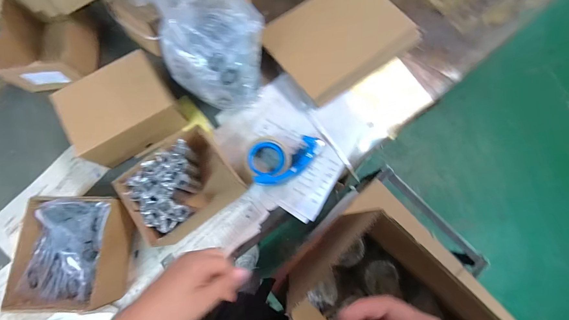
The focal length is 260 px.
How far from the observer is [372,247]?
2.089 ft

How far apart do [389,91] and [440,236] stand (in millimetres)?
709

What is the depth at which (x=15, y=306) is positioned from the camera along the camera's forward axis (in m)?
0.41

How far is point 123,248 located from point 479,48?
922mm

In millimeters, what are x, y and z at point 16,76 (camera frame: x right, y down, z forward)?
(-555, -173, 530)

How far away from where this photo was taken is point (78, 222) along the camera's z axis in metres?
0.45

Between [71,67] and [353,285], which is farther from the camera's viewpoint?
[353,285]

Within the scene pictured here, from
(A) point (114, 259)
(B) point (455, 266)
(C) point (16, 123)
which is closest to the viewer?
(A) point (114, 259)

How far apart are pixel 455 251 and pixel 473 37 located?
0.79 m

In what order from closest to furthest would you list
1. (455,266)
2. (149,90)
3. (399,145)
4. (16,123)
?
(149,90)
(16,123)
(455,266)
(399,145)

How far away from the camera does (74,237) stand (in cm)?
44.2

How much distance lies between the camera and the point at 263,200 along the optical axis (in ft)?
1.75

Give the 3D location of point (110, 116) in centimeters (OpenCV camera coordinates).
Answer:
(-33.0, -8.3, 48.5)

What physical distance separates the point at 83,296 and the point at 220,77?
0.44 metres

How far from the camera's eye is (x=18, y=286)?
0.42 m

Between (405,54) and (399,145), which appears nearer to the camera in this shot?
(405,54)

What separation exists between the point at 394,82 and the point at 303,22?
10.78 inches

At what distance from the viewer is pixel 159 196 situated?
17.85 inches

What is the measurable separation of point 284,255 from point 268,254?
8.3 centimetres

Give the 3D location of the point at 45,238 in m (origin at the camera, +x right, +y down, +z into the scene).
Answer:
(-0.418, 0.137, 0.447)

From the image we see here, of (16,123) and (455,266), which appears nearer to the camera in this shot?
(16,123)

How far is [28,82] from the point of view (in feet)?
1.78

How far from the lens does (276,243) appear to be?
1.19 m
